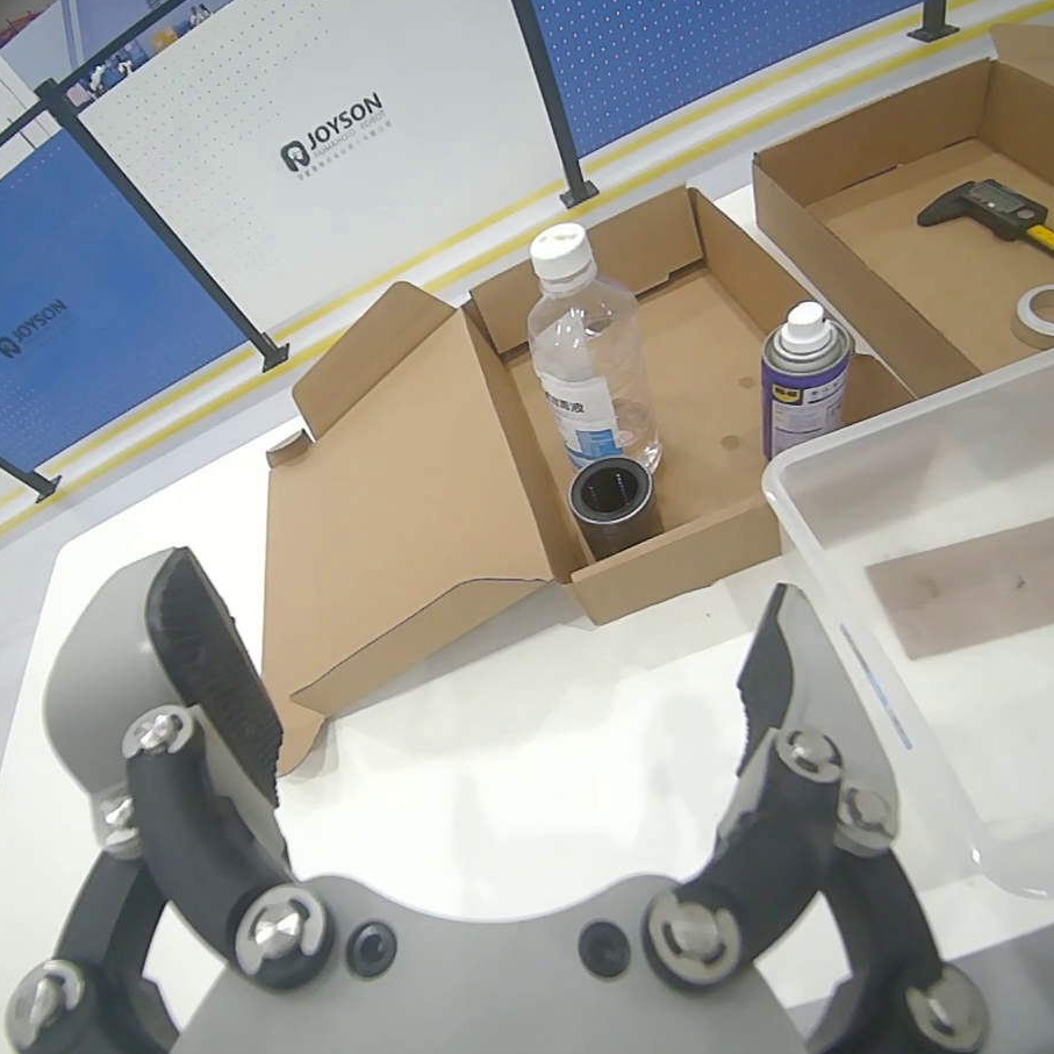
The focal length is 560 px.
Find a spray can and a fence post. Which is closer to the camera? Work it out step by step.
Spray can: at (805, 359), depth: about 28.8 cm
Fence post: at (51, 95), depth: about 168.1 cm
Depths: 28.8 < 168.1
Answer: spray can
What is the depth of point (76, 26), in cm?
176.0
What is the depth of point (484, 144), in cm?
205.3
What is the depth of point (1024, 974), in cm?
21.1
